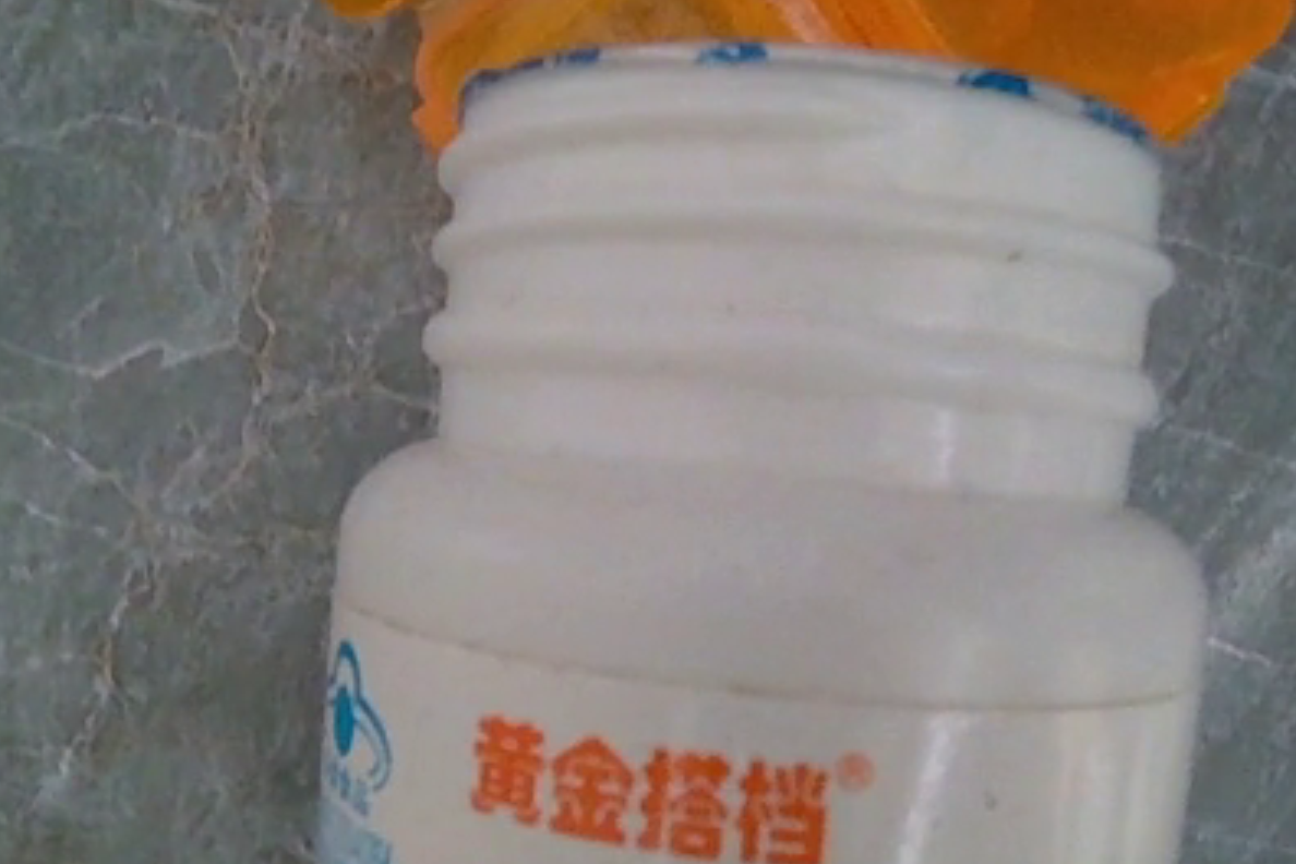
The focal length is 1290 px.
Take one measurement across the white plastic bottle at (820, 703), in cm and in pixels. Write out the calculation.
True size ≈ 4.0 cm
Edge pixels: (336, 672), (1189, 727)
Apparent size = sqrt((1189 - 336)^2 + (727 - 672)^2) = 855 px
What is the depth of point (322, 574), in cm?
11.3
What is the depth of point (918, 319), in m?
0.054
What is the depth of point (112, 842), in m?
0.113
